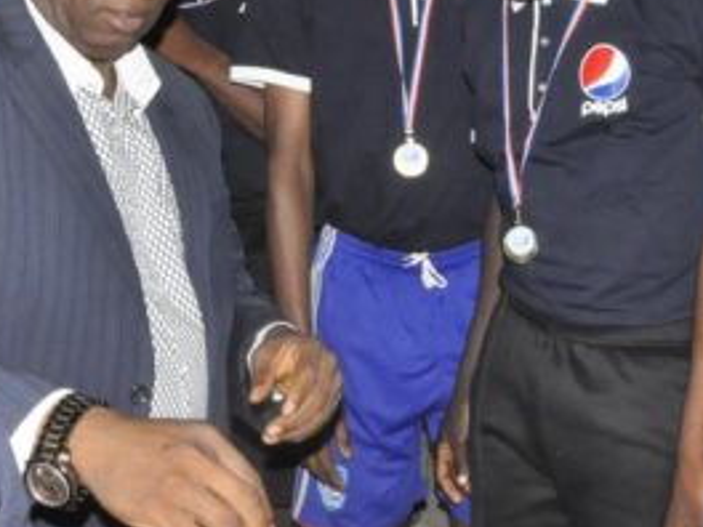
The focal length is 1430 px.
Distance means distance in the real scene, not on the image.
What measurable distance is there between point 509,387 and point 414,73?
72 centimetres

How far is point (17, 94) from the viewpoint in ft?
6.33

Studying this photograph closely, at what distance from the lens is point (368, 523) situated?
321cm

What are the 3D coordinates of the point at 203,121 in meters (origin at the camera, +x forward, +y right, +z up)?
(2.26, -0.23, 0.23)

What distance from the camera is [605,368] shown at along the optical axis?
244 cm

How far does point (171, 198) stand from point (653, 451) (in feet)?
3.10

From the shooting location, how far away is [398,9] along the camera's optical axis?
2.91 metres

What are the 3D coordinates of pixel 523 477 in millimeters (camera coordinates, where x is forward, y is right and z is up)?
(2595, 310, -385)

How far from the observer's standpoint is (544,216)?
98.4 inches

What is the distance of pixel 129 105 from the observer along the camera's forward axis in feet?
6.96

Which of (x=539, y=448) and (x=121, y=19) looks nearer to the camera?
(x=121, y=19)

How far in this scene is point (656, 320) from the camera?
244 centimetres

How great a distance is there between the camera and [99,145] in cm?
202

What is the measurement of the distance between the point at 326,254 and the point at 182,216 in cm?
104

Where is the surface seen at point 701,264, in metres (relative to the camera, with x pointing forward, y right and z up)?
(2.23, 0.55, 0.00)

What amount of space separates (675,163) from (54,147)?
107 cm

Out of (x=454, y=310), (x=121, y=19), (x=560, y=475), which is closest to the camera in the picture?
(x=121, y=19)

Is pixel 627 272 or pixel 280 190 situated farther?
pixel 280 190

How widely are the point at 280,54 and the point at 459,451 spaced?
913 mm

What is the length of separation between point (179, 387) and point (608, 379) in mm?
783

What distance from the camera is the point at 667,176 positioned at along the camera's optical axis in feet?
7.92

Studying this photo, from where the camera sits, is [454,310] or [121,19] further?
[454,310]

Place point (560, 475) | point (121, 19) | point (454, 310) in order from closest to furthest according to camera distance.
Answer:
point (121, 19), point (560, 475), point (454, 310)
